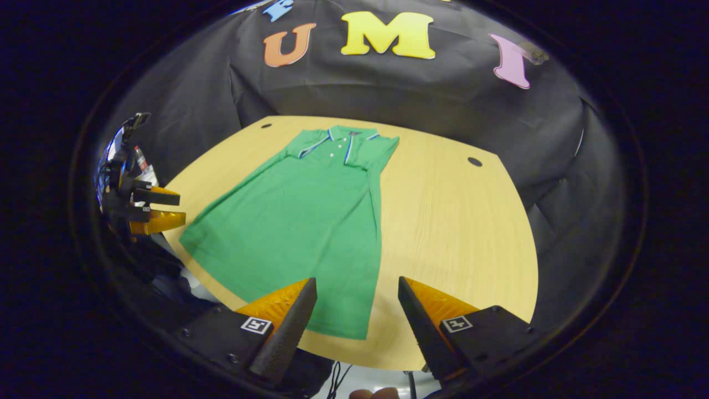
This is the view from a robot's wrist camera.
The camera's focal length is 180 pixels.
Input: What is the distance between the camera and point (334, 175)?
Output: Approximately 15.4 in.
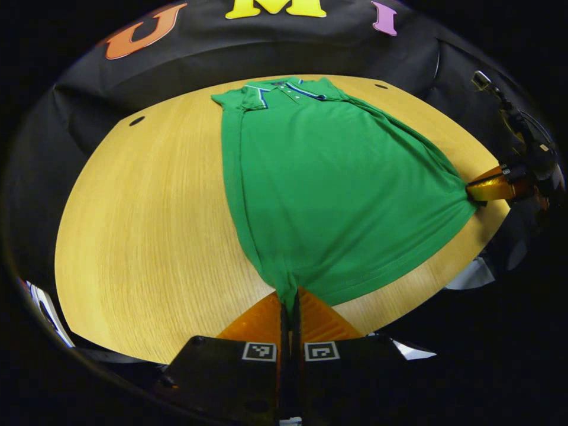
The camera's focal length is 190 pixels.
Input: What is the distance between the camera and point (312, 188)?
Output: Approximately 7.1 in.
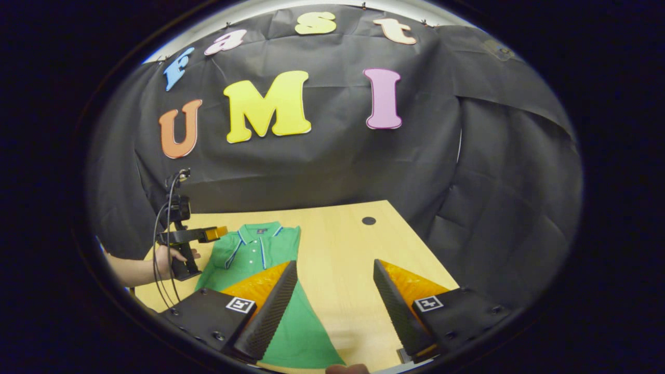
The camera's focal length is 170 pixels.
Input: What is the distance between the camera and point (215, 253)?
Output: Approximately 16.8 in.
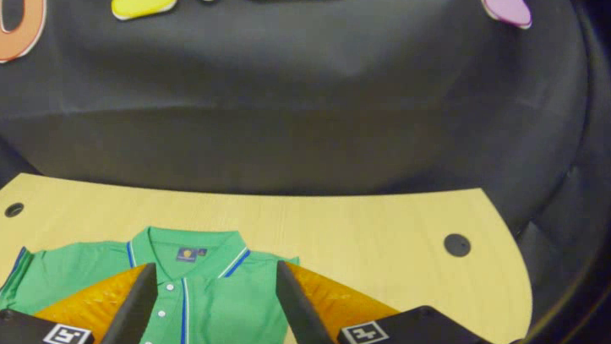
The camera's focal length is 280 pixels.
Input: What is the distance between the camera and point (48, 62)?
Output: Approximately 10.9 in.
